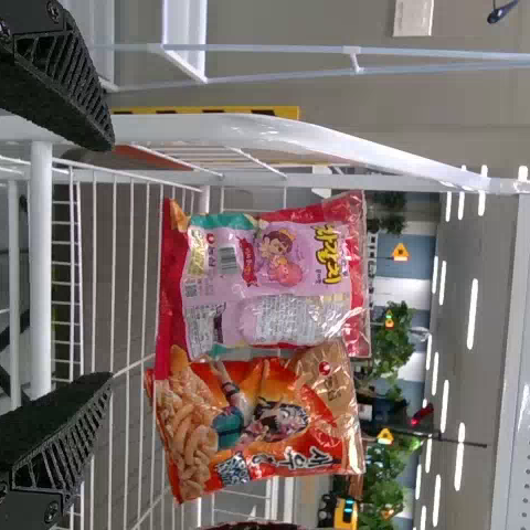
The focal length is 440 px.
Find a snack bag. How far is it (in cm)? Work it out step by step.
Pixel: (260, 419)
Endpoints: (159, 427), (354, 396)
Apparent size = √((354 - 159)² + (427 - 396)²) = 197 px
True size ≈ 20.1 cm
Depth = focal length × true size / apparent size = 440 × 20.1 / 197 = 44.9 cm
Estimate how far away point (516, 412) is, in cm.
44.8
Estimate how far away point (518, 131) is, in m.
1.372
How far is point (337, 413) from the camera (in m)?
0.449
